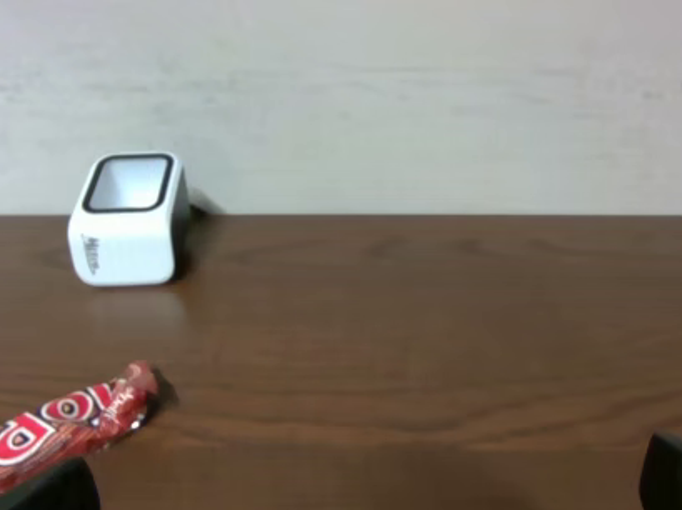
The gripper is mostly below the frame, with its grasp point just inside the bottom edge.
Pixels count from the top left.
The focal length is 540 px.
Should the TCP slide left or right to align with the small white box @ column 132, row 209?
A) right
B) left
B) left
What's the forward offset of the small white box from the fingertips along the tool axis?
A) 37 centimetres
B) 22 centimetres
A) 37 centimetres
